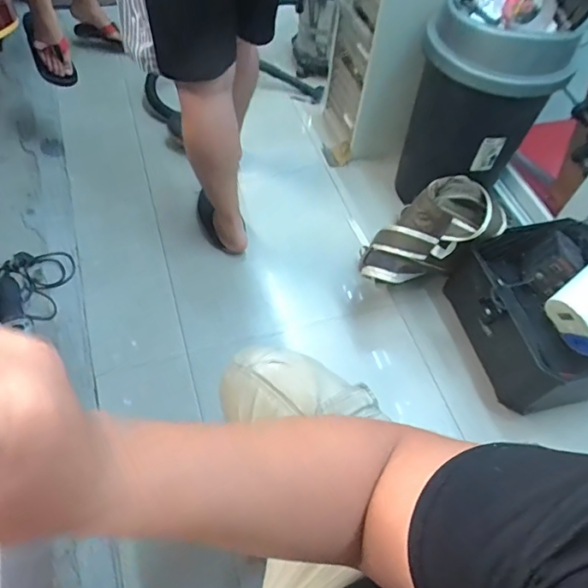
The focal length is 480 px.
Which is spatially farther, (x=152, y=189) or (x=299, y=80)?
(x=299, y=80)

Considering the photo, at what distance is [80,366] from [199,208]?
1.934 feet

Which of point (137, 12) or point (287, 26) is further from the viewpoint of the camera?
point (287, 26)

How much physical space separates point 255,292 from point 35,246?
0.657 metres

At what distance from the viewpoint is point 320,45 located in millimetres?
1995

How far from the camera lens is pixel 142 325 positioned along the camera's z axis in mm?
1294

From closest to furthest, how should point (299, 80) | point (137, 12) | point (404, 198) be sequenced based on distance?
1. point (137, 12)
2. point (404, 198)
3. point (299, 80)

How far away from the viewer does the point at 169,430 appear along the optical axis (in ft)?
0.935

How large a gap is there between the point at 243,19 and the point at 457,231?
67.9cm

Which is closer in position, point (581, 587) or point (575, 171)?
point (581, 587)

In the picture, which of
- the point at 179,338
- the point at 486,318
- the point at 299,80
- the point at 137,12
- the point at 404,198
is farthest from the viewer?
the point at 299,80

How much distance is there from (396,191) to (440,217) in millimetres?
543

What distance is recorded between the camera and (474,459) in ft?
1.010

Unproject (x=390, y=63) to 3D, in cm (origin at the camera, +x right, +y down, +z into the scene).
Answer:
(28.0, -66.9, 143.9)

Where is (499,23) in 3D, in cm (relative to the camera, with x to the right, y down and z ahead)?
(51.2, -67.5, 125.0)

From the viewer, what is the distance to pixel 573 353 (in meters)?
1.142

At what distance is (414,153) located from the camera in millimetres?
1538

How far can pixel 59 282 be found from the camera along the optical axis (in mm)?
1315

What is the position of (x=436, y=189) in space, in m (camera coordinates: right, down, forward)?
(0.329, -0.241, 1.140)

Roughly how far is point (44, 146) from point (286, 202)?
2.857 feet

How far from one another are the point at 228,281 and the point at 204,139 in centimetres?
40.1

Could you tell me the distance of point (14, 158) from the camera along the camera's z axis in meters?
1.582

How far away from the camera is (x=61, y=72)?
1491 mm
